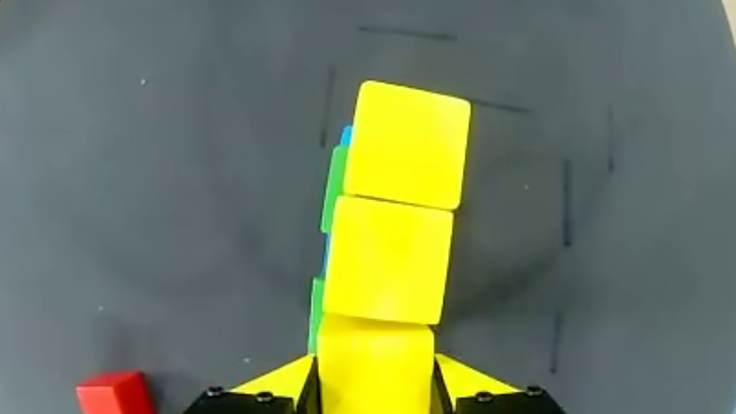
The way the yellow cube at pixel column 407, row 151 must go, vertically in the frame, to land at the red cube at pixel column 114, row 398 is down.
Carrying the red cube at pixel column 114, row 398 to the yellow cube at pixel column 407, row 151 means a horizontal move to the right in the frame.
